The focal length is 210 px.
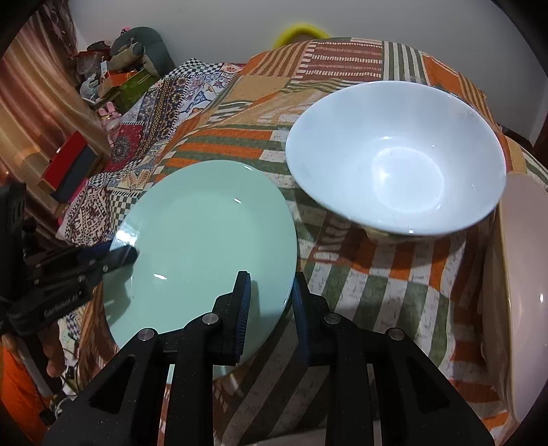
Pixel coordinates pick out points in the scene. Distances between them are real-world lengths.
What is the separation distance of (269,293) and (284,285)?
0.41 inches

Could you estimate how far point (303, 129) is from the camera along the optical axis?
0.445 ft

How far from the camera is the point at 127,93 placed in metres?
0.859

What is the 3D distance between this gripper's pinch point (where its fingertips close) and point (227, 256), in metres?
0.037

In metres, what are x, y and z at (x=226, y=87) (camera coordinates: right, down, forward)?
(-0.109, -0.374, 0.466)

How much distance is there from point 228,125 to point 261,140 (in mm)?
56

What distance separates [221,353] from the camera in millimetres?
64

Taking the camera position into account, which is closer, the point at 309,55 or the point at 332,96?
the point at 332,96

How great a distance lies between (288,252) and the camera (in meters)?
0.125

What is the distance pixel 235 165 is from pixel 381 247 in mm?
123

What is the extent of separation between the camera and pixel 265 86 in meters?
0.385

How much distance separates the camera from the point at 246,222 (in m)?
0.148

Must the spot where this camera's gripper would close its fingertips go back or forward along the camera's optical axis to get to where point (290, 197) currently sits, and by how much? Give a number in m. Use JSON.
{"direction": "forward", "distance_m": 0.027}

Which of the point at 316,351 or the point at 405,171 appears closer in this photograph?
the point at 316,351

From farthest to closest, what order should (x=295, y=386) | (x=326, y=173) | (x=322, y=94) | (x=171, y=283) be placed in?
1. (x=322, y=94)
2. (x=171, y=283)
3. (x=326, y=173)
4. (x=295, y=386)

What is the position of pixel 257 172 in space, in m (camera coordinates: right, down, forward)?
(-0.008, -0.041, 0.154)

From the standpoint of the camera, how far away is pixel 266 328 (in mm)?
106

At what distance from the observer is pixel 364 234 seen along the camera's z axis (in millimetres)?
119

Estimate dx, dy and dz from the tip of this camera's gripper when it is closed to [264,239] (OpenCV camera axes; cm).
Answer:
(-0.3, -2.9, 0.8)

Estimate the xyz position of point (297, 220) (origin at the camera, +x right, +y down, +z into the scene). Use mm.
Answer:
(20, -6, 147)

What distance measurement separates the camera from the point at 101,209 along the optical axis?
0.462 m

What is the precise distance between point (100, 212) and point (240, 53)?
121.8 cm

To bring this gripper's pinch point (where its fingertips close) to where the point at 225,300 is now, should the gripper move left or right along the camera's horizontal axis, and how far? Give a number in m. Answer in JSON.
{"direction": "left", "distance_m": 0.021}

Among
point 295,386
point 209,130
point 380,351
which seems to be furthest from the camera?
point 209,130

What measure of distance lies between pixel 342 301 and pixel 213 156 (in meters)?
0.175

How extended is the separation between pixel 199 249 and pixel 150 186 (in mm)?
122
